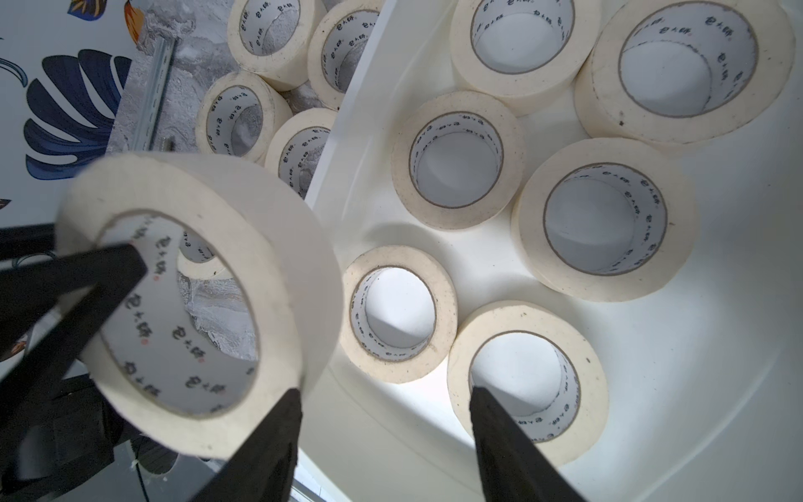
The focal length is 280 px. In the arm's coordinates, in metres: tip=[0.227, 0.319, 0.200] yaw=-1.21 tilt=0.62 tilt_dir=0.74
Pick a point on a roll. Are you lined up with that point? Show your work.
Roll: at (397, 364)
Spot straight below the gripper: (436, 328)
Gap right in the image ≈ -0.035 m
Gap up in the image ≈ -0.032 m
Image right, in the arm's axes = (cos(yaw), sin(yaw)) = (cos(-1.21), sin(-1.21)) = (0.353, -0.936)
Image up, in the arm's axes = (-sin(yaw), cos(yaw)) = (0.936, 0.353)
Move = gap right × image right + gap up × image up = -0.035 × (0.353, -0.936) + (-0.032) × (0.936, 0.353) = (-0.042, 0.021) m
Target = tip + move = (0.227, 0.319) + (-0.042, 0.021) = (0.185, 0.340) m
Distance to move = √((-0.042)² + 0.021²) = 0.047 m
Lined up (within 0.02 m)? 0.047 ≥ 0.02, so no
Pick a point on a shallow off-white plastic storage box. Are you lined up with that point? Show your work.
Shallow off-white plastic storage box: at (698, 347)
Spot straight below the gripper: (436, 328)
Gap right in the image ≈ 0.202 m
Gap up in the image ≈ -0.008 m
Image right, in the arm's axes = (cos(yaw), sin(yaw)) = (cos(-1.21), sin(-1.21)) = (0.353, -0.936)
Image up, in the arm's axes = (-sin(yaw), cos(yaw)) = (0.936, 0.353)
Move = gap right × image right + gap up × image up = 0.202 × (0.353, -0.936) + (-0.008) × (0.936, 0.353) = (0.064, -0.192) m
Target = tip + move = (0.227, 0.319) + (0.064, -0.192) = (0.291, 0.127) m
Distance to move = √(0.064² + (-0.192)²) = 0.202 m
Lined up (within 0.02 m)? 0.202 ≥ 0.02, so no
